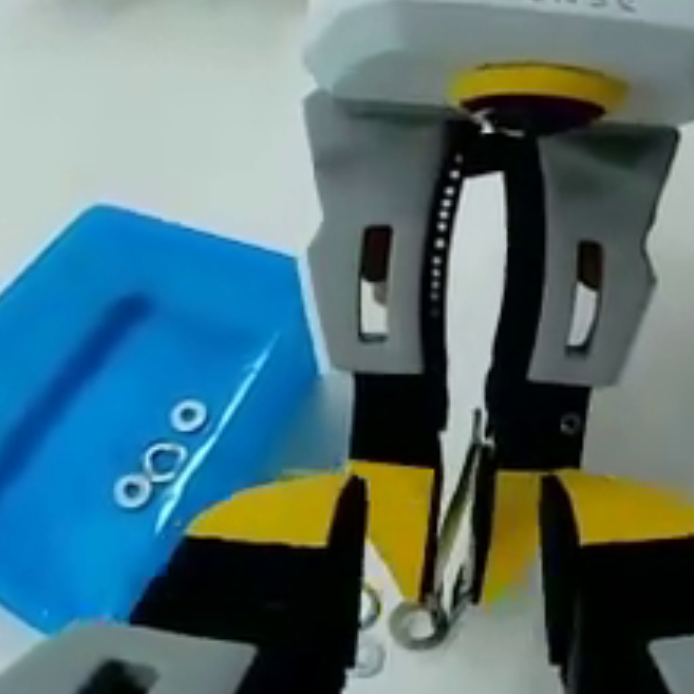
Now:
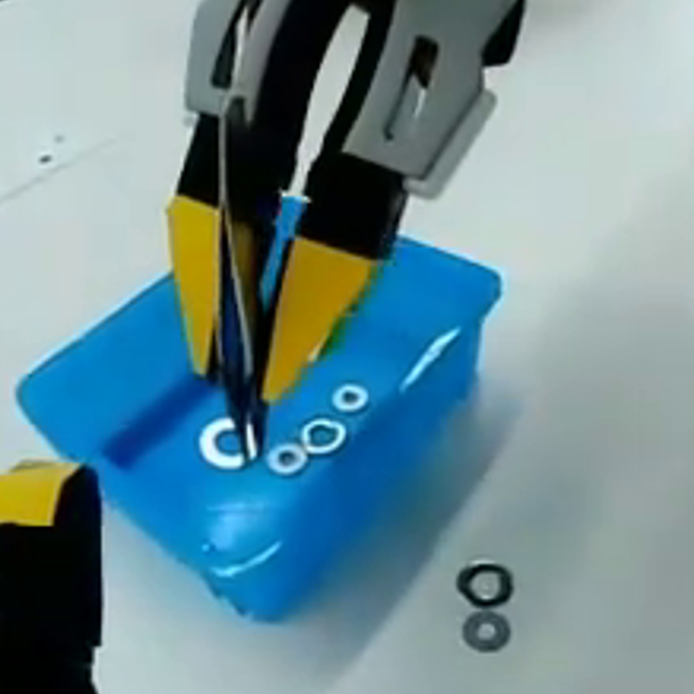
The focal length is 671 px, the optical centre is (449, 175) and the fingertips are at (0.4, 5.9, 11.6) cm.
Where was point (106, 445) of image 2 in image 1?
out of view
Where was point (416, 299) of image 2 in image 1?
[243, 299]
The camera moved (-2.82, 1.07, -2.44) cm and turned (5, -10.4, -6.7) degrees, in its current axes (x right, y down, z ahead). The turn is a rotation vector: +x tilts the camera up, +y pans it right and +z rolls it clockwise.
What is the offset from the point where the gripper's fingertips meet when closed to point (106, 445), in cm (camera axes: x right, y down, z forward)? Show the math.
Same point in image 1: out of view, so can't triangulate
Depth ≈ 23.5 cm
Right of the camera ≈ -14.2 cm
Down from the camera ≈ 11.2 cm
From the fingertips = (right, down, depth) − fingertips = (-14.2, 11.2, 23.5) − (0.4, 5.9, 11.6) = (-14.6, 5.3, 11.9) cm
Between the fingers? no
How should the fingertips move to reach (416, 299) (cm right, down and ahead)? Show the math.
Same point in image 1: (243, 299)
Lens distortion: too large to triangulate
Depth ≈ 30.1 cm
Right of the camera = (x − centre x) × depth / focal length = (416 − 449) × 30.1 / 671 = -1.5 cm
Down from the camera = (y − centre y) × depth / focal length = (299 − 175) × 30.1 / 671 = 5.6 cm
From the fingertips = (right, down, depth) − fingertips = (-1.5, 5.6, 30.1) − (0.4, 5.9, 11.6) = (-1.9, -0.3, 18.5) cm
Between the fingers? no
